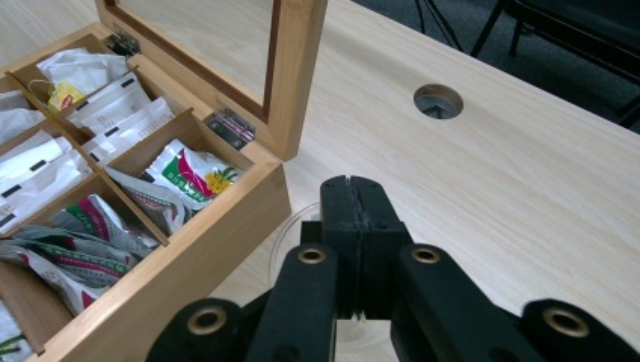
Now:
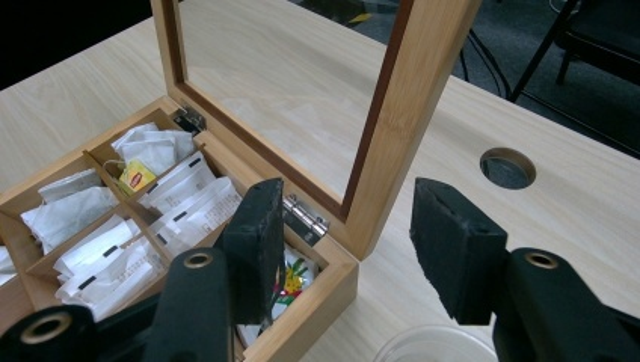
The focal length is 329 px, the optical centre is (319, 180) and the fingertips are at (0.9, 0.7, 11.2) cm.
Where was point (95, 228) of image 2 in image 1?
[19, 143]
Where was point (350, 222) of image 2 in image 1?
[272, 121]
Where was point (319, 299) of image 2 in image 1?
[242, 192]
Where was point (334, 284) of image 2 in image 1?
[258, 180]
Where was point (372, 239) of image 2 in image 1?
[292, 138]
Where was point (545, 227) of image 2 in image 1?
[467, 150]
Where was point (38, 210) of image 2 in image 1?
out of view
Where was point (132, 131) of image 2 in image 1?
[60, 54]
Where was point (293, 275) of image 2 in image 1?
[222, 180]
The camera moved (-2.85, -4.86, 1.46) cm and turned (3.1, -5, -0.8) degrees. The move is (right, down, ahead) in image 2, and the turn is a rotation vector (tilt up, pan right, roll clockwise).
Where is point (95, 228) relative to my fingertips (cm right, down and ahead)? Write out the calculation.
In image 1: (19, 143)
Lens distortion: small
Corrected for the turn = (19, 143) rotated by (-3.1, 5, 0.8) degrees = (69, 159)
Shift in y = 159 − 228 = -69 px
Pixels from centre = 159 − 180 = -21 px
Depth = (focal length × move down − pixels from centre × move ahead) / shift = (329 × (-4.86) − (-21) × 1.46) / (-69) = (-1598.94 − (-30.66)) / (-69) = -1568.28 / (-69) = 22.7 cm
Right of the camera = (x − centre x) × depth / focal length = (95 − 319) × 22.7 / 329 = -15.5 cm
Down from the camera = (y − centre y) × depth / focal length = (228 − 180) × 22.7 / 329 = 3.3 cm
Offset = (right, down, depth) − fingertips = (-15.5, 3.3, 22.7) − (0.9, 0.7, 11.2) = (-16.4, 2.6, 11.5) cm
Between the fingers? no
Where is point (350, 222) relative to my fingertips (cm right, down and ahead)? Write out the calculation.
In image 1: (272, 121)
Lens distortion: small
Corrected for the turn = (272, 121) rotated by (-3.1, 5, 0.8) degrees = (302, 139)
Shift in y = 139 − 222 = -83 px
Pixels from centre = 139 − 180 = -41 px
Depth = (focal length × move down − pixels from centre × move ahead) / shift = (329 × (-4.86) − (-41) × 1.46) / (-83) = (-1598.94 − (-59.86)) / (-83) = -1539.08 / (-83) = 18.5 cm
Right of the camera = (x − centre x) × depth / focal length = (350 − 319) × 18.5 / 329 = 1.7 cm
Down from the camera = (y − centre y) × depth / focal length = (222 − 180) × 18.5 / 329 = 2.4 cm
Offset = (right, down, depth) − fingertips = (1.7, 2.4, 18.5) − (0.9, 0.7, 11.2) = (0.8, 1.7, 7.3) cm
Between the fingers? no
